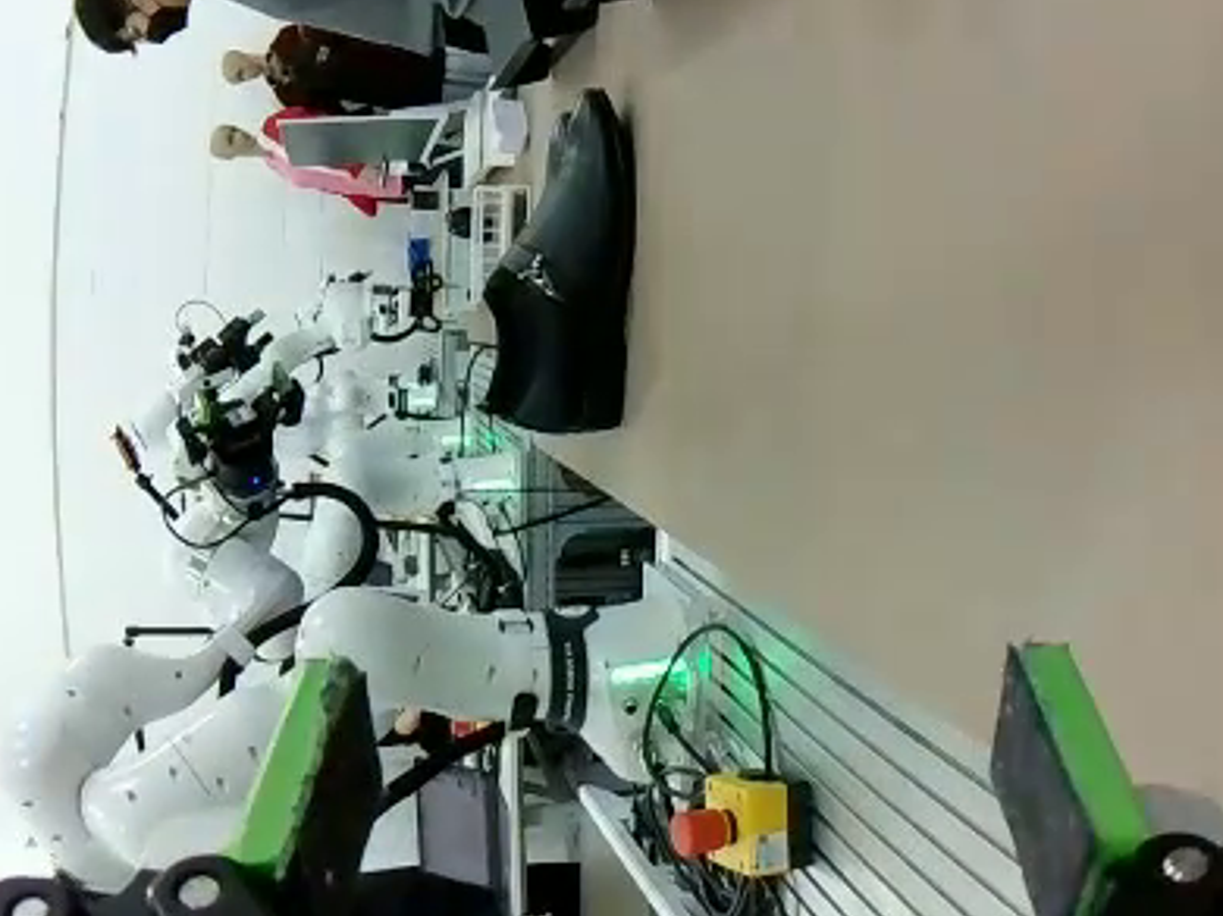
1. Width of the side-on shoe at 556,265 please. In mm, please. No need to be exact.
98
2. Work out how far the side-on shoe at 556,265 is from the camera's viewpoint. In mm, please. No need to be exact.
858
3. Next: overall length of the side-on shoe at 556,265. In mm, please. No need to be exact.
261
